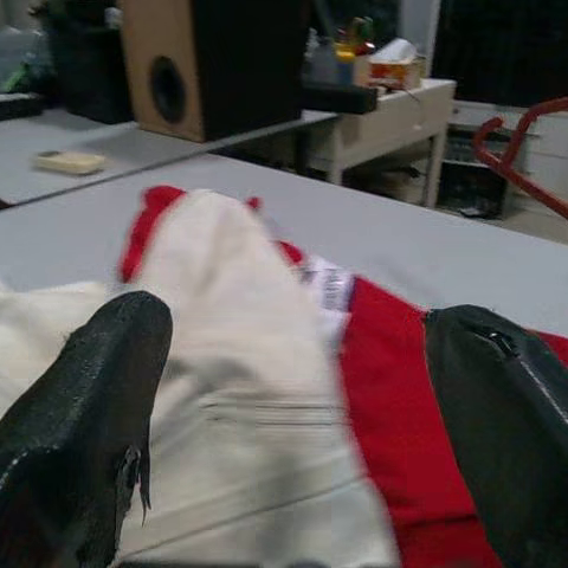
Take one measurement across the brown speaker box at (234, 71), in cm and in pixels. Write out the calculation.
Real span: about 33.8 cm
Endpoints: (128, 71), (299, 71)
Span in the image = 299 - 128 = 171 px
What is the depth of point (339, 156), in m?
1.11
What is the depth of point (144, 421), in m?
0.09
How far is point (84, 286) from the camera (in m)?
0.33
